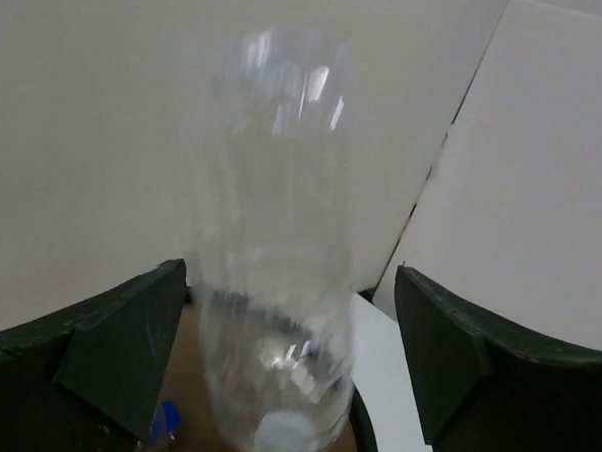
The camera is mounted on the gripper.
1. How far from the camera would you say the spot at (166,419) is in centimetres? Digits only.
28.5
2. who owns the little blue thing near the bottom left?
i can't tell who owns it from a photo.
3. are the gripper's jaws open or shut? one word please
open
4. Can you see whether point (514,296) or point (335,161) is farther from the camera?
point (514,296)
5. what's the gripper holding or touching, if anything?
there's a clear, see-through object between its fingers, but i can't tell if they're actually gripping it.
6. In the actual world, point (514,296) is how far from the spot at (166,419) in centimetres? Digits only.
58.7
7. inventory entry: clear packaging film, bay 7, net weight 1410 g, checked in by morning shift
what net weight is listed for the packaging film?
the listed net weight is 1410 g.
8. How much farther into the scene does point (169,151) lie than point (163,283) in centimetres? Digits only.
17.1
